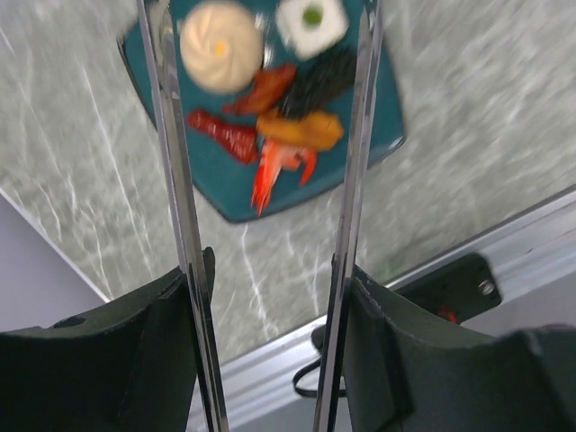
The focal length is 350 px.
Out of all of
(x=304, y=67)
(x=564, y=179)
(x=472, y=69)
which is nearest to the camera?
(x=304, y=67)

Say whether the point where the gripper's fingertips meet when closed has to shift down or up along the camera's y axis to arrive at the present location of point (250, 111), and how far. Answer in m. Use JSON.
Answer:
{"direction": "up", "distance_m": 0.099}

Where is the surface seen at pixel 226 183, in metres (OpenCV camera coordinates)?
(-0.051, -0.030, 0.297)

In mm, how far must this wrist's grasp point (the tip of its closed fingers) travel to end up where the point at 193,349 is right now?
48

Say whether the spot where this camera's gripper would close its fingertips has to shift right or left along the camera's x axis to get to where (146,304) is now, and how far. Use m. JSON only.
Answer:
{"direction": "left", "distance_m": 0.029}

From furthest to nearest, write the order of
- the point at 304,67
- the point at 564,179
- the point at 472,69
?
the point at 564,179, the point at 472,69, the point at 304,67

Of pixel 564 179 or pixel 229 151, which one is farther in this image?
pixel 564 179

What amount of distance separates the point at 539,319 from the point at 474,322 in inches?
3.03

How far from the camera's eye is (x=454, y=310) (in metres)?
0.372

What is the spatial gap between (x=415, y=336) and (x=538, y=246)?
371mm

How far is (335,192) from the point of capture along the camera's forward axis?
12.84 inches

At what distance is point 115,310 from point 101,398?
2.4cm

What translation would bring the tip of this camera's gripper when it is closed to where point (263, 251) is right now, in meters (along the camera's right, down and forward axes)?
(-0.017, 0.015, 0.197)

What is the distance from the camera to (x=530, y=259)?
0.360 m

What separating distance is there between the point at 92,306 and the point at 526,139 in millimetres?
454

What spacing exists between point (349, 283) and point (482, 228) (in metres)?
0.293

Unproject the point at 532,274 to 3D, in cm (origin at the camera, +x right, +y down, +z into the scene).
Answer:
(25.8, 5.9, 36.5)

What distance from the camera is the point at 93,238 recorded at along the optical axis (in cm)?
33.4

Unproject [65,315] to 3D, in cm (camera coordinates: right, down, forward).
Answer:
(-22.1, 9.7, 34.9)

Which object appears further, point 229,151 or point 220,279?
point 220,279

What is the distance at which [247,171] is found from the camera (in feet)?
0.967

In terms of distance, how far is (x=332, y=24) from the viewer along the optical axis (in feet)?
0.798

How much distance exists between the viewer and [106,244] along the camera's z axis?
33.7 centimetres

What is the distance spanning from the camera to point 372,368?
81mm

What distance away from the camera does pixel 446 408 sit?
51mm

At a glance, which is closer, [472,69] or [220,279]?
[472,69]

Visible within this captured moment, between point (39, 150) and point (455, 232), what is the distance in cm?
39.1
